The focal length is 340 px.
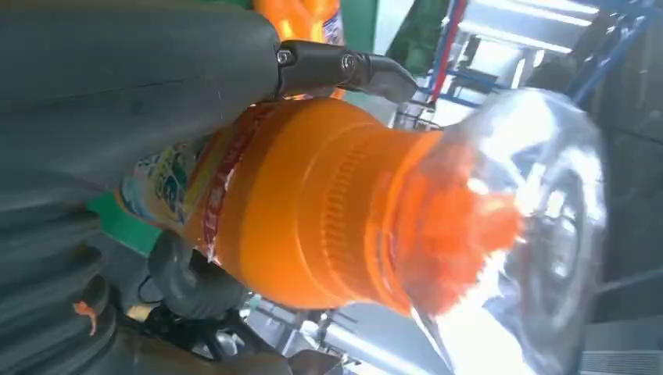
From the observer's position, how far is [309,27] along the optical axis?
448 mm

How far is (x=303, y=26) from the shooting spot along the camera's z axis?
0.435 metres

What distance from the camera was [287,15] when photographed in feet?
1.320
